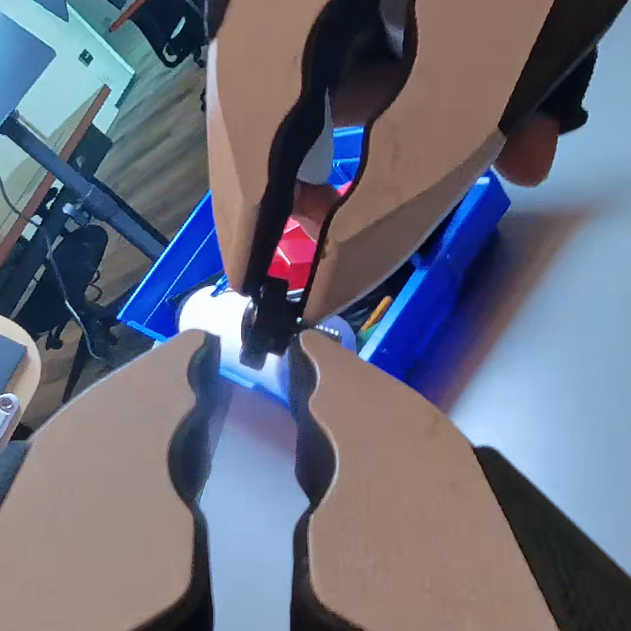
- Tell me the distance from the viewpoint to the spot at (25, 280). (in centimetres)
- 190.6 centimetres
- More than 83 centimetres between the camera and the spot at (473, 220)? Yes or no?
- no
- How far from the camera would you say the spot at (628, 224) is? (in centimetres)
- 41.8 centimetres
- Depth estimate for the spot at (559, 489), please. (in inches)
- 13.2 inches
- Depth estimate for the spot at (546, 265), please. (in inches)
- 17.3 inches
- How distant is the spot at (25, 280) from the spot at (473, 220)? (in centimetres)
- 177.0 centimetres
